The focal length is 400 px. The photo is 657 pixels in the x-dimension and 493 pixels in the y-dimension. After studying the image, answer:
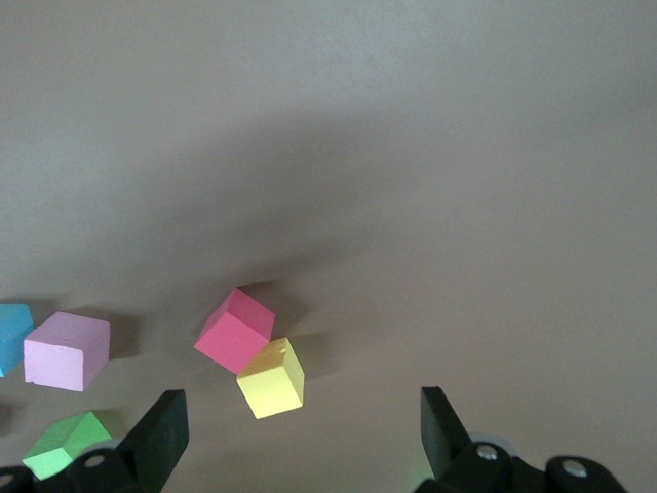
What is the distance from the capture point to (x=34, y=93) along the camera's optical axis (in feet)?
1.285

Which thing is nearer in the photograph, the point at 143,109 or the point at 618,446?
the point at 143,109

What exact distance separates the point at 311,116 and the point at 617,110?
0.315 meters

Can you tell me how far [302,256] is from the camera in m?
0.460

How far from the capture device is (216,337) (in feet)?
1.408

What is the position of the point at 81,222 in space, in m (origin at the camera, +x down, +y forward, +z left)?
(-0.029, 0.441, 0.279)

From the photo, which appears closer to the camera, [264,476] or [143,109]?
[143,109]

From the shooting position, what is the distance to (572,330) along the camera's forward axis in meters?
0.503

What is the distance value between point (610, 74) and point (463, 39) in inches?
6.07

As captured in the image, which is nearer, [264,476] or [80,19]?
[80,19]

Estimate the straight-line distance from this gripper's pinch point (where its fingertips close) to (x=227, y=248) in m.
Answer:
0.315

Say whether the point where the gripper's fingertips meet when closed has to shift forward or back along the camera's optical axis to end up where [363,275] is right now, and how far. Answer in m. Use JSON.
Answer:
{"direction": "forward", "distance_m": 0.306}

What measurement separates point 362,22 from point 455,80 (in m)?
0.107

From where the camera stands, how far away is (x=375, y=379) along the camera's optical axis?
0.526 m

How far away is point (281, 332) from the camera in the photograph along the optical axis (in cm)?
49.7

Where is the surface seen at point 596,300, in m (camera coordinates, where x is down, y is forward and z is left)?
(0.065, 0.488, -0.330)

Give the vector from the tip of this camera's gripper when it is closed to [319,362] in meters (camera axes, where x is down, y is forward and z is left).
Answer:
(0.088, 0.351, 0.004)

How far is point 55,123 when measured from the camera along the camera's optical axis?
1.319ft

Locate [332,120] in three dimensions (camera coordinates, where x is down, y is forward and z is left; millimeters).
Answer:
(-130, 406, -1)

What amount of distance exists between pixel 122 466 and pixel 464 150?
15.95 inches

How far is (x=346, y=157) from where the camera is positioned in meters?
0.420

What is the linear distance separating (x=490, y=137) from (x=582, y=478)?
0.380 m

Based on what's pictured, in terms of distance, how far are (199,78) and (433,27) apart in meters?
0.232

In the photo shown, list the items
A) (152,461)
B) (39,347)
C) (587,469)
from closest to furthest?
1. (587,469)
2. (152,461)
3. (39,347)

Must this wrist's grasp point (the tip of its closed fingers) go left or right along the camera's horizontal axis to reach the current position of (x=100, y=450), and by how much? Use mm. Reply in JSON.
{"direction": "left", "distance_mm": 56}

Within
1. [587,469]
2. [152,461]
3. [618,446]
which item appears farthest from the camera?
[618,446]

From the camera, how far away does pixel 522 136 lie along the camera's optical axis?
0.414m
